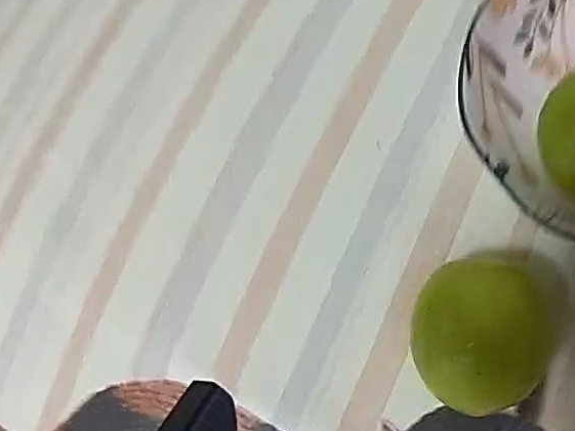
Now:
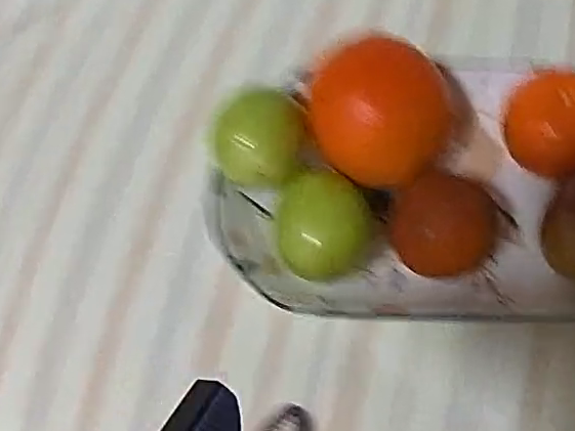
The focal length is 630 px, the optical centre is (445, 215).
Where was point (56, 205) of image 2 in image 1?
[228, 58]
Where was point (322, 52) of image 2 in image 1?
out of view
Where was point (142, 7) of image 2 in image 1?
out of view
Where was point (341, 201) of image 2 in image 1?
out of view
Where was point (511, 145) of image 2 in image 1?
out of view
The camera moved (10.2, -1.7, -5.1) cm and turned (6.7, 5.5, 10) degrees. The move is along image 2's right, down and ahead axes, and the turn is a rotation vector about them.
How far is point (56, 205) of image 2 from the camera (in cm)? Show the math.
In image 1: (228, 58)
Lens distortion: too large to triangulate
Depth by eye ≈ 36.1 cm
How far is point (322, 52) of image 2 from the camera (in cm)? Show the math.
In image 1: out of view, so can't triangulate
Depth by eye ≈ 41.4 cm
